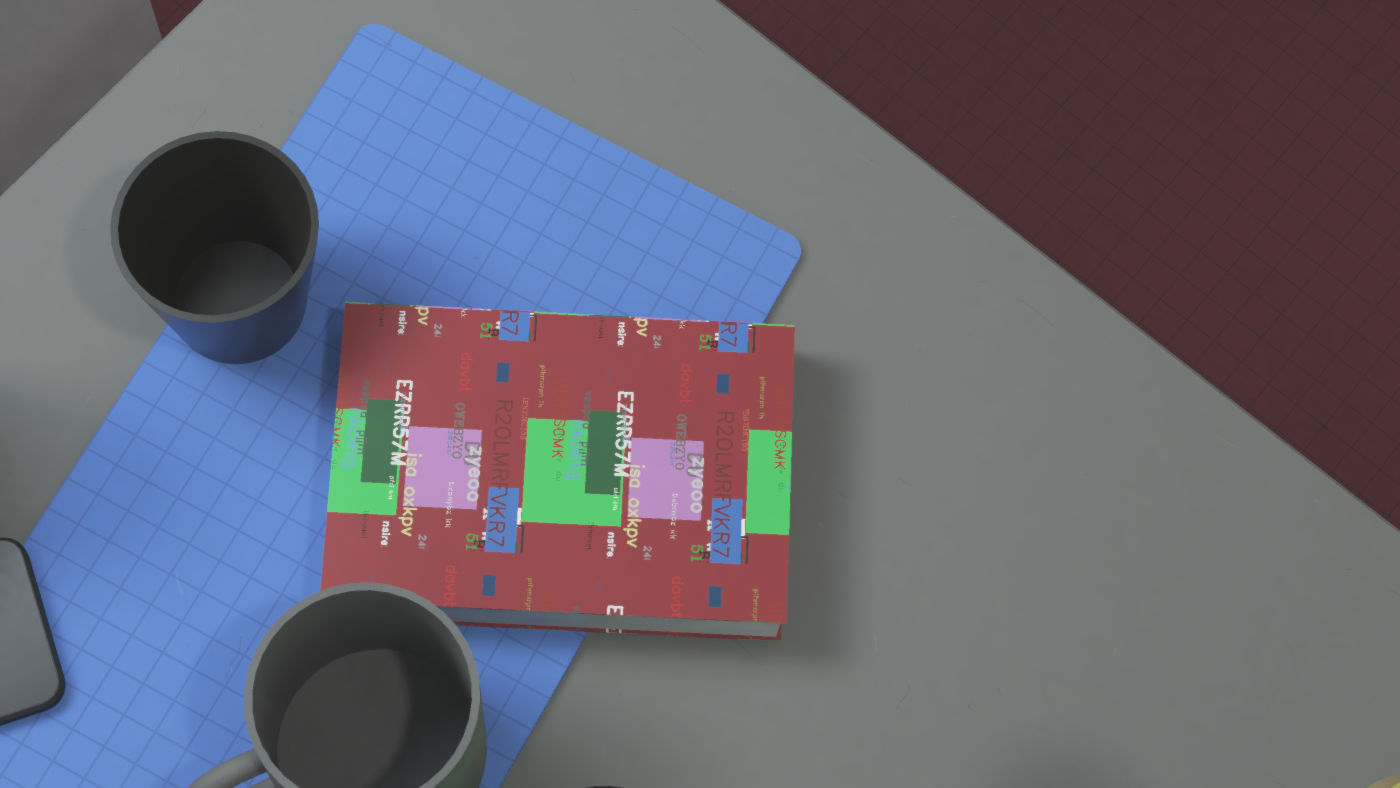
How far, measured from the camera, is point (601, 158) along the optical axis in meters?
1.159

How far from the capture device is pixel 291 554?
3.592 feet

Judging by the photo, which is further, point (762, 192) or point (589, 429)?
point (762, 192)

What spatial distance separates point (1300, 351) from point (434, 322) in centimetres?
120.2

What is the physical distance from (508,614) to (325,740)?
0.088 metres

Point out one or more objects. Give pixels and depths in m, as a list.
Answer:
- book (565, 468): 1.081 m

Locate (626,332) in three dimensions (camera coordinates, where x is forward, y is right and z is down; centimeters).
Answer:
(110.1, -3.0, -2.5)

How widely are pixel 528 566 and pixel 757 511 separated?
3.72 inches

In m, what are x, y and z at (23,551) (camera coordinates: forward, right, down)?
(1.082, -0.273, 0.064)

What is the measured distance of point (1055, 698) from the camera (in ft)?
3.588

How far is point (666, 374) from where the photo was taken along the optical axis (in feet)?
3.596

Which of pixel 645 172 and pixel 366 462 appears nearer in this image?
pixel 366 462

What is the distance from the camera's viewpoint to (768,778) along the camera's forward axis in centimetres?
107.7

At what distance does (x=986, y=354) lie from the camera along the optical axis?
3.744ft

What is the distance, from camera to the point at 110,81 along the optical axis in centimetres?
191.2

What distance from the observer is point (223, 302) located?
1.125 metres

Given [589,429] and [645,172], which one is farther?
[645,172]

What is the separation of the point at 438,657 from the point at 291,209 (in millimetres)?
192
